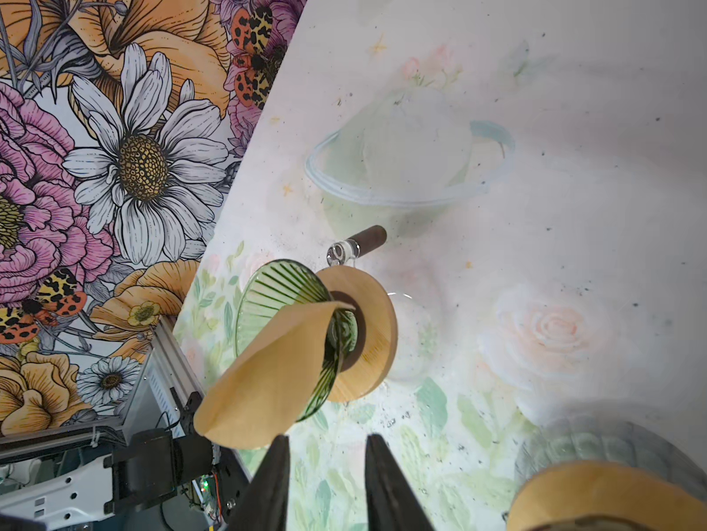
Operator: Of the round wooden collar at pixel (373,340) and the spot at pixel (99,496), is the latter farther from the camera?
Robot: Yes.
Operator: When you look at this photo, can you tell me which of the two, the spot at pixel (419,32) or the spot at pixel (222,346), is positioned farther away from the camera that took it?
Robot: The spot at pixel (222,346).
Operator: Report the depth value at the spot at pixel (154,257).
Robot: 56.9 centimetres.
Operator: is the spot at pixel (465,151) closer than 20 centimetres to the camera
Robot: No.
Operator: Which is at less depth: the spot at pixel (183,217) or the spot at pixel (676,185)?
Robot: The spot at pixel (676,185).
